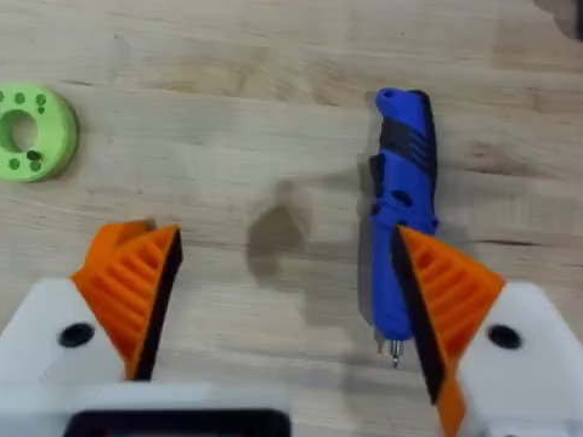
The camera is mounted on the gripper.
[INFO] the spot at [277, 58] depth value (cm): 39.5
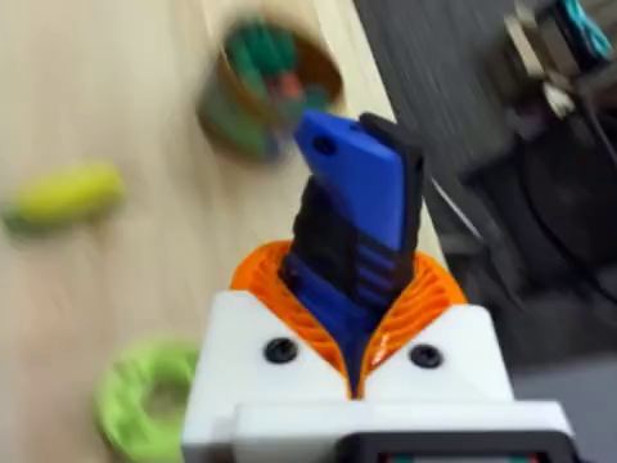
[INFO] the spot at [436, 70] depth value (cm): 256.0
